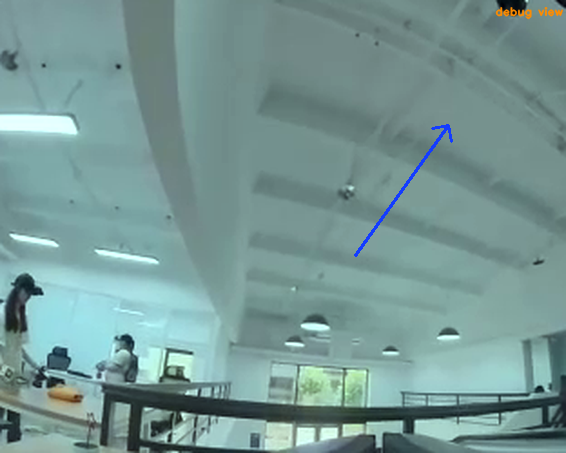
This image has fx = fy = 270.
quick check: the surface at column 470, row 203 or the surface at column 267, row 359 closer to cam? The surface at column 470, row 203
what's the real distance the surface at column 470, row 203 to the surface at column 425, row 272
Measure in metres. 2.36 meters
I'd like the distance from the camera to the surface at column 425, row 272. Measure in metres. 5.32 meters
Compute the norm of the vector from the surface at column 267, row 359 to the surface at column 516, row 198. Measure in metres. 6.16 meters
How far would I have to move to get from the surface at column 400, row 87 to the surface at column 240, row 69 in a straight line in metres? 1.42 meters
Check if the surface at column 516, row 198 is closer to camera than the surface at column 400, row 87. Nope
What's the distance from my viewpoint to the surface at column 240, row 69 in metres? 2.10 meters
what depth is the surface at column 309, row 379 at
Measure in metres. 5.78 meters
